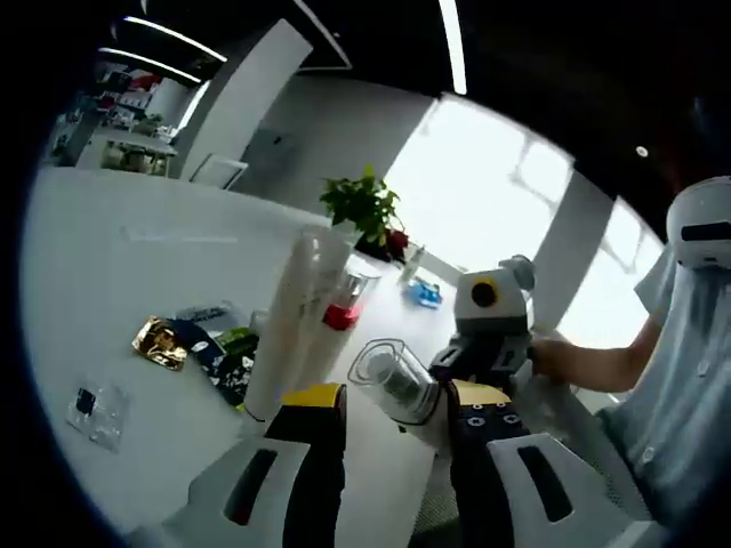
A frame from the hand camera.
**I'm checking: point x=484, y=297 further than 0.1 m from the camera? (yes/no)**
yes

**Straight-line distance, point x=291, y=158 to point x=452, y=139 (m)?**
approximately 1.85 m

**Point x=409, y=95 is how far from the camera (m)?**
approximately 2.18 m

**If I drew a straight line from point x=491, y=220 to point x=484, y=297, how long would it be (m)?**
approximately 2.32 m

